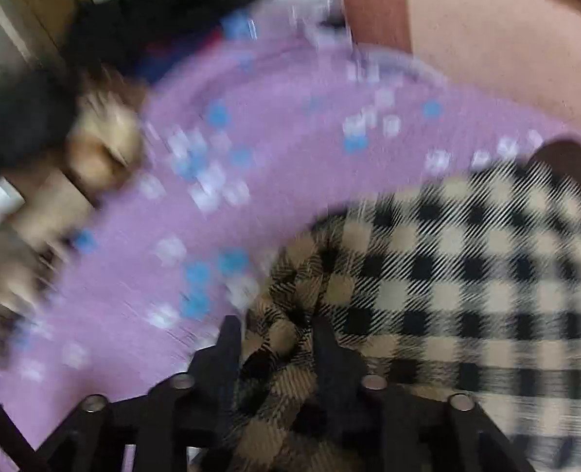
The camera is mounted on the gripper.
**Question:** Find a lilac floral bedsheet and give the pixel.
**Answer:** (280,146)

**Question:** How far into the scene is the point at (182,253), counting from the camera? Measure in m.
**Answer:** 0.226

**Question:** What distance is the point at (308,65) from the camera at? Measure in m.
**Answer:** 0.323

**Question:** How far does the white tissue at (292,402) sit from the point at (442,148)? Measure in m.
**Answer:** not in this picture

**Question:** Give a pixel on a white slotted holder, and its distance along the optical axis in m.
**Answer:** no white slotted holder visible

